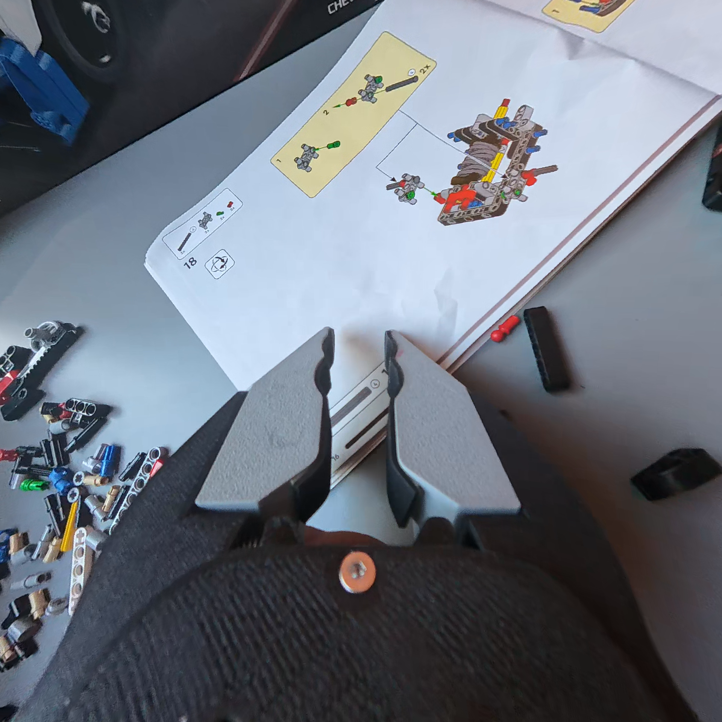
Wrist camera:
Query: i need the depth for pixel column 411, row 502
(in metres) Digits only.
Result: 0.071
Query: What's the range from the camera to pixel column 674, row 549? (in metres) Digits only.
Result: 0.113
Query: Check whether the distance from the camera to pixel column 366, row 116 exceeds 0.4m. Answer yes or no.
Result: no
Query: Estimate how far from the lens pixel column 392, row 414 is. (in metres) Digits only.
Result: 0.087
